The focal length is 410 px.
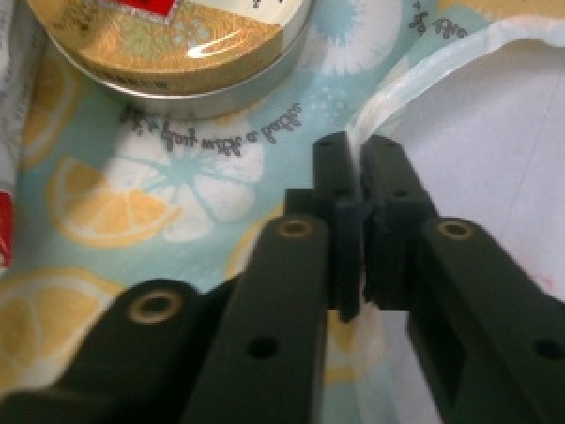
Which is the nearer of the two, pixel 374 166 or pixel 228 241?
pixel 374 166

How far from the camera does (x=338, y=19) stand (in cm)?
12.2

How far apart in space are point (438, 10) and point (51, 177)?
0.394 ft

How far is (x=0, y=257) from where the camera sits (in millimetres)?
97

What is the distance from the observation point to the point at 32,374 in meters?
0.099

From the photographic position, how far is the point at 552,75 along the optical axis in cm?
11.6

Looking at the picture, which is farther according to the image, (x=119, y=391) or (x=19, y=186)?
(x=19, y=186)

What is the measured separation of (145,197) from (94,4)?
0.151ft

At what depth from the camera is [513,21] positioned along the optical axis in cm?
11.1

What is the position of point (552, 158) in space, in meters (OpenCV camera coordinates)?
(0.078, -0.016, 0.110)

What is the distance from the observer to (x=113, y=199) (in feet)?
0.358

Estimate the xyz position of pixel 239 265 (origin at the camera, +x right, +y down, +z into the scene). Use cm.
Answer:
(-1.1, 1.3, 10.4)

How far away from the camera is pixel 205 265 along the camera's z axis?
10.5 centimetres

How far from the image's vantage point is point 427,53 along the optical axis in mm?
110

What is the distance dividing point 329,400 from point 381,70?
91 mm

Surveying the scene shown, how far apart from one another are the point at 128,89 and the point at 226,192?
0.110 ft

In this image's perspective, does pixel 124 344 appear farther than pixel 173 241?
No
